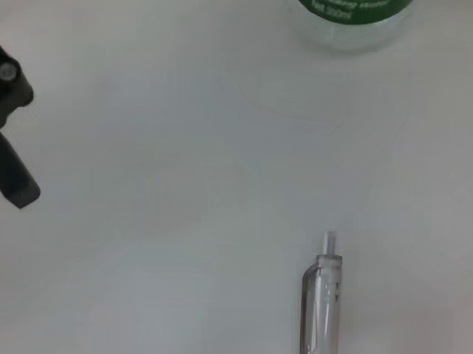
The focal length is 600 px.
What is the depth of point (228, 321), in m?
0.252
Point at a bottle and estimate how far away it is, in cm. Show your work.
Location: (337, 20)
Edges: (292, 20), (406, 20)
Size in pixels = 406 - 292 = 114 px
True size ≈ 5.0 cm
Depth = focal length × true size / size in pixels = 600 × 5.0 / 114 = 26.3 cm
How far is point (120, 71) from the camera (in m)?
0.279
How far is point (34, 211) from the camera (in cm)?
26.8
